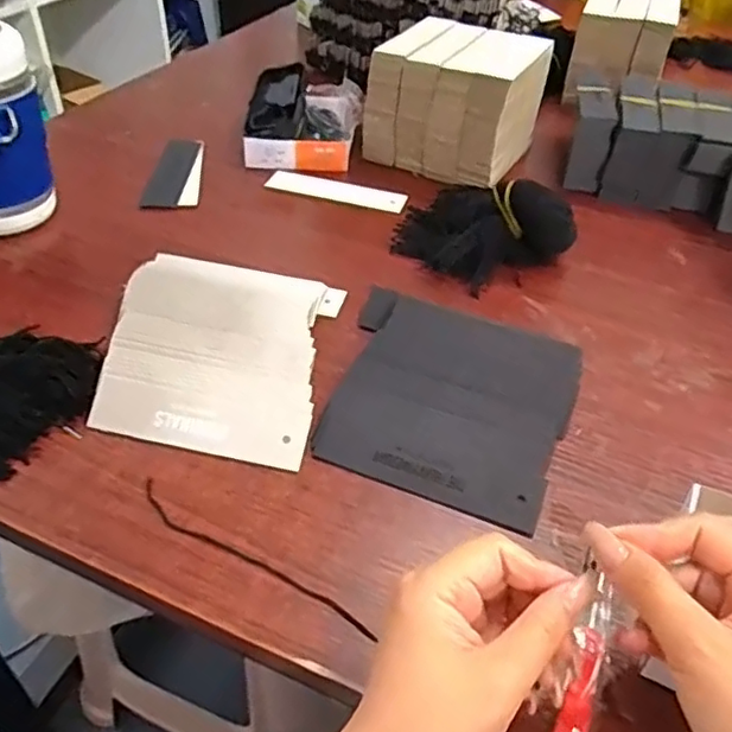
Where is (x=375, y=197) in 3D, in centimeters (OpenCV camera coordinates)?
(0.9, -15.3, 62.1)

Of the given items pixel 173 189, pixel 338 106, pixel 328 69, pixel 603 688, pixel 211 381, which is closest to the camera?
pixel 603 688

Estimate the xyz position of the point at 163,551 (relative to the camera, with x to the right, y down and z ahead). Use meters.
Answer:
(-0.099, 0.090, 0.343)

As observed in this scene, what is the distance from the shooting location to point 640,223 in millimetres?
601

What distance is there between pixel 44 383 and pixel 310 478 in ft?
0.539

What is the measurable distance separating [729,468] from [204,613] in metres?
0.298

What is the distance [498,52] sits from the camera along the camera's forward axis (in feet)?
2.038

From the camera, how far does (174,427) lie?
0.394 m

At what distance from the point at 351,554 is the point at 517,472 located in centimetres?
9.9

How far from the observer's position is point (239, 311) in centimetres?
45.3

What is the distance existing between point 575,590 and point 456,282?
28.9 centimetres

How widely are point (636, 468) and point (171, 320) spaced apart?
0.973 ft

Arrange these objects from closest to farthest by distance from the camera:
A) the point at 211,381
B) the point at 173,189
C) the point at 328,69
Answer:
the point at 211,381 < the point at 173,189 < the point at 328,69

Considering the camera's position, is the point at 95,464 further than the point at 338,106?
No

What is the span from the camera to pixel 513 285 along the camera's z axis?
0.519 metres

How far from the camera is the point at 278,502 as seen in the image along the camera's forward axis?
0.368 meters

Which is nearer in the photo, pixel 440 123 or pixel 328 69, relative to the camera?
pixel 440 123

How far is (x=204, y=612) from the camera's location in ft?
1.047

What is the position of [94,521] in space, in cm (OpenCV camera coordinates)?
(-13.6, 7.8, 35.3)

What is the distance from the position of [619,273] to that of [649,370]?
110 mm

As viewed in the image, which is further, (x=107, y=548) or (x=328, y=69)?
(x=328, y=69)

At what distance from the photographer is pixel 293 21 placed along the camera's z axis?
1.028 meters

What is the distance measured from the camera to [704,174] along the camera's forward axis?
602mm
